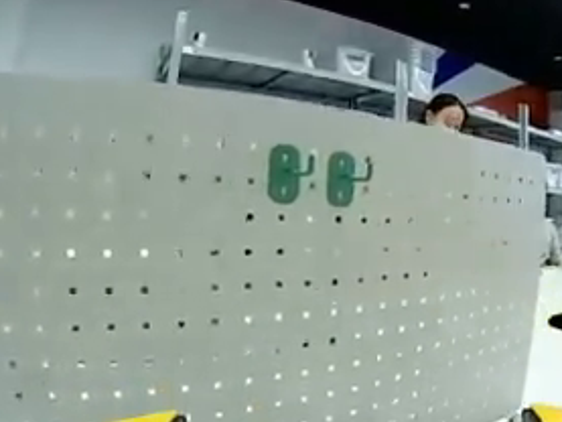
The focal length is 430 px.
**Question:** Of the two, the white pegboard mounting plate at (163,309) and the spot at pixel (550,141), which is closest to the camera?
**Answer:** The white pegboard mounting plate at (163,309)

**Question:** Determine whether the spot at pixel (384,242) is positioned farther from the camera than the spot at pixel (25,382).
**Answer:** Yes

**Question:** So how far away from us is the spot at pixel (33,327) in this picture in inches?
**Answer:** 9.9 inches

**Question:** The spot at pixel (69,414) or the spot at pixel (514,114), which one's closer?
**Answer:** The spot at pixel (69,414)

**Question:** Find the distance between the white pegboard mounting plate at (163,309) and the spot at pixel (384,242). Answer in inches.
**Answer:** 7.7 inches

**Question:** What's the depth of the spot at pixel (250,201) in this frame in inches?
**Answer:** 12.4 inches

